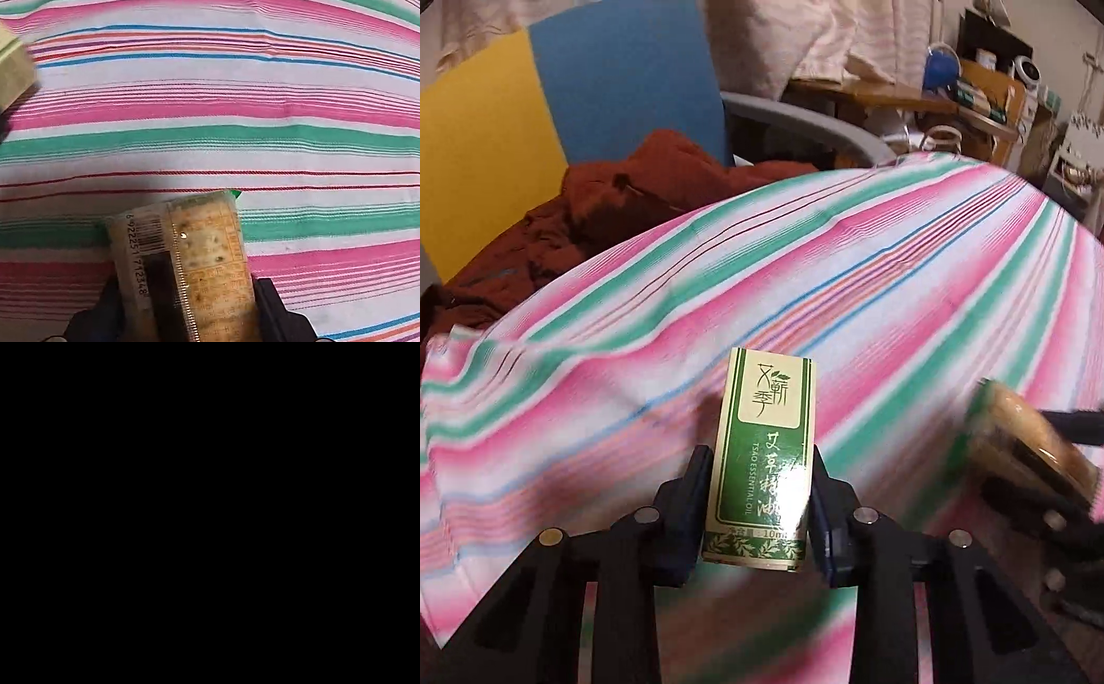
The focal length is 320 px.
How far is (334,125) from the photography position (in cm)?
16.0

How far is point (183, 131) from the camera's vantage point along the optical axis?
14.6 cm

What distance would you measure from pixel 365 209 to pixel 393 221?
0.060 feet

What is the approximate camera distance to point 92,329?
0.260 feet

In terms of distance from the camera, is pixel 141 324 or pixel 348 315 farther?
pixel 348 315

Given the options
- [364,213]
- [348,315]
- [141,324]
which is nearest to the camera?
[141,324]

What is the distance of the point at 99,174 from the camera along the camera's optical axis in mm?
133

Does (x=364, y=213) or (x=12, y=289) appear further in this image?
(x=364, y=213)

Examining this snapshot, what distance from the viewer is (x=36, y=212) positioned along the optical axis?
0.12m

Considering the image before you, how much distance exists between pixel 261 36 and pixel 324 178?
3.65 inches

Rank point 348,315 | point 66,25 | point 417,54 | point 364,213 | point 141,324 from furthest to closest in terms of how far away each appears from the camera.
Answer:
point 417,54 > point 66,25 > point 364,213 > point 348,315 > point 141,324

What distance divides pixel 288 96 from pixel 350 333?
12.0 centimetres

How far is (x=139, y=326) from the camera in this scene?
0.10m

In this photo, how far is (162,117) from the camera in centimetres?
14.8

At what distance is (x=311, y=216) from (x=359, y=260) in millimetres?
31

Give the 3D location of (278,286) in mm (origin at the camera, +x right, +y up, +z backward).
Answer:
(28, -46, -122)

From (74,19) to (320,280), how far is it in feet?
0.64

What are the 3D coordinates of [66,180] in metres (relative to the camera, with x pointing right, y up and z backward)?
(-0.062, -0.003, -0.129)

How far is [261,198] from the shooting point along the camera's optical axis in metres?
0.14

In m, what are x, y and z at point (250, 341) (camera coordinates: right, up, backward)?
(0.014, -0.056, -0.094)

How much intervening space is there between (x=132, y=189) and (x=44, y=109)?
64mm

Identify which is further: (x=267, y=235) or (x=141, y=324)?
(x=267, y=235)

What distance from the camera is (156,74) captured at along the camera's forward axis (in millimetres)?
158
